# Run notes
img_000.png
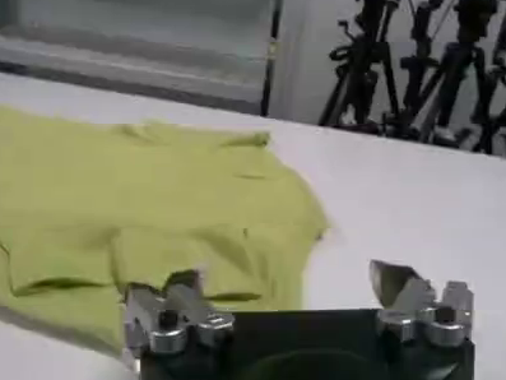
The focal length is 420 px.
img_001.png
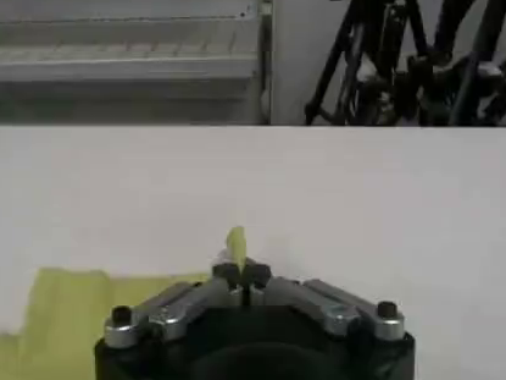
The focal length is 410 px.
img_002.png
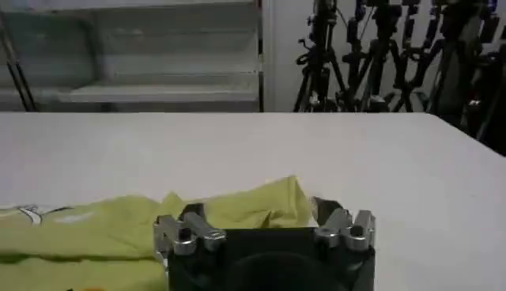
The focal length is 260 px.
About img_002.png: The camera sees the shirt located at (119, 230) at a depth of 284 mm.
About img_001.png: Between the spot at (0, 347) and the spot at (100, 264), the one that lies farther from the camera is the spot at (100, 264).
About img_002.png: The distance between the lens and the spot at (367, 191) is 341 mm.
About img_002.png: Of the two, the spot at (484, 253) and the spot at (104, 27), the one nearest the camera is the spot at (484, 253).
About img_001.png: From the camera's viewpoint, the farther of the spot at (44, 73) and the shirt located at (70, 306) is the spot at (44, 73).
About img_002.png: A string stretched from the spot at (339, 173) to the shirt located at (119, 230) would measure 294 mm.
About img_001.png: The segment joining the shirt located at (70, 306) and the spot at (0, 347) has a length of 35 mm.
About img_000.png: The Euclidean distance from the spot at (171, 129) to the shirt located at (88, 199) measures 185 mm.
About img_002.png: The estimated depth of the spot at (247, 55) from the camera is 1350 mm.
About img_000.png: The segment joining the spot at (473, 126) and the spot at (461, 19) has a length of 343 mm.
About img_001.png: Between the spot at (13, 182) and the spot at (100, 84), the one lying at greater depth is the spot at (100, 84).
